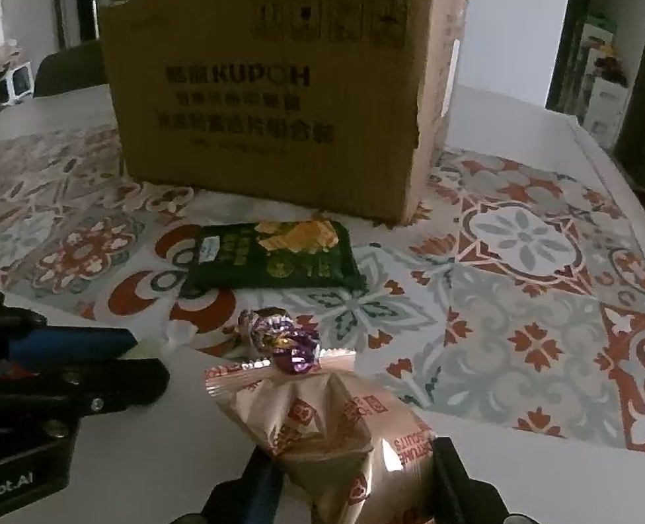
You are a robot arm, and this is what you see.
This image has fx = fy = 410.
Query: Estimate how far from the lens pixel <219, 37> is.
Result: roughly 20.7 cm
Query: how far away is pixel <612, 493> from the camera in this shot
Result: roughly 10.9 cm
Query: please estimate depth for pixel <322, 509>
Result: roughly 8.0 cm
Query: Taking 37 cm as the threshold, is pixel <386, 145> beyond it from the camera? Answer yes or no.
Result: no
